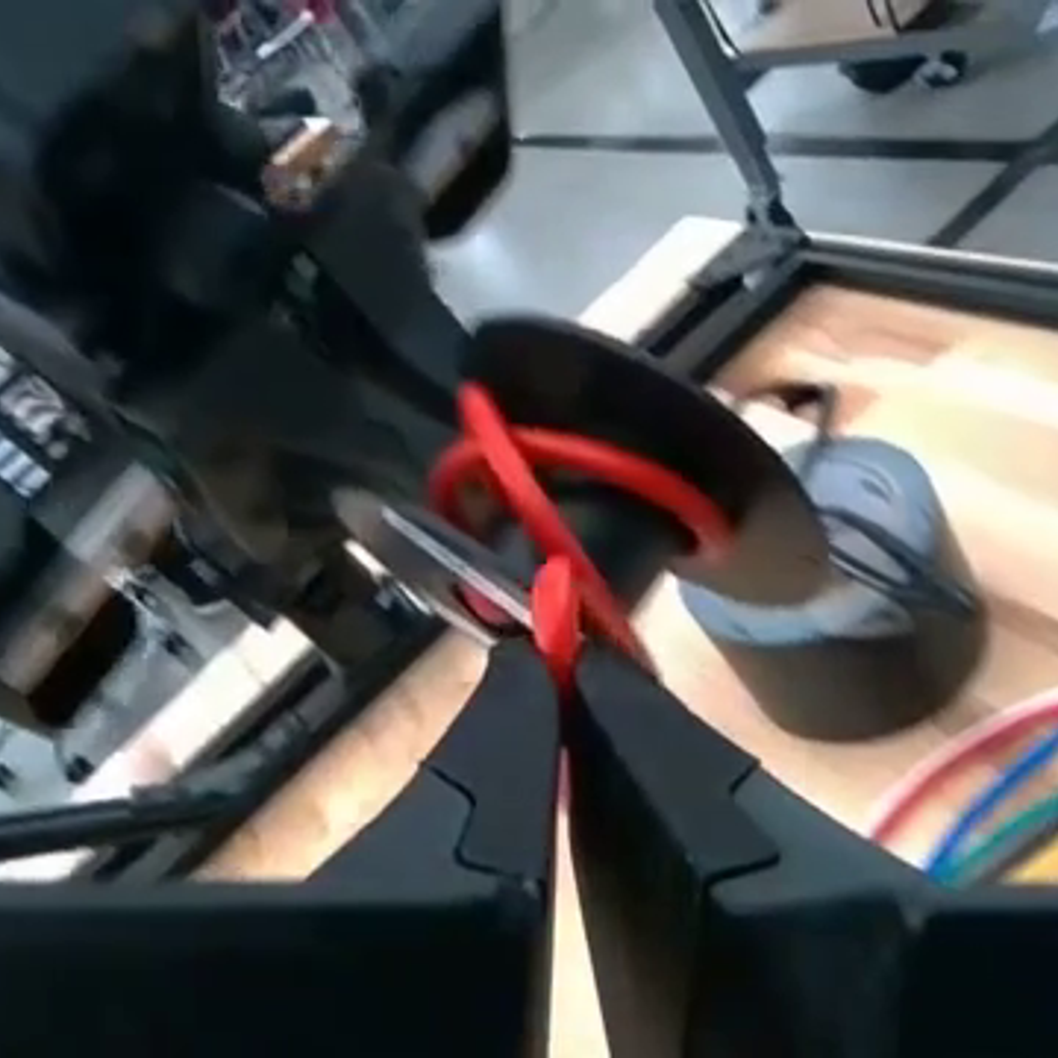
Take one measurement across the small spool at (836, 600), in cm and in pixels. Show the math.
True size: about 9.6 cm
Edges: (739, 674), (945, 518)
Apparent size = sqrt((945 - 739)^2 + (674 - 518)^2) = 258 px
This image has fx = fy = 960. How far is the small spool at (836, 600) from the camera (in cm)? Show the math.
Distance = focal length * true size / apparent size = 960 * 9.6 / 258 = 35.7 cm
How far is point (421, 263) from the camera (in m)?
0.195
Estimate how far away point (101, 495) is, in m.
0.185
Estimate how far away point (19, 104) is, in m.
0.140
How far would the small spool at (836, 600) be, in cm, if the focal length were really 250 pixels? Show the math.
Distance = focal length * true size / apparent size = 250 * 9.6 / 258 = 9.3 cm
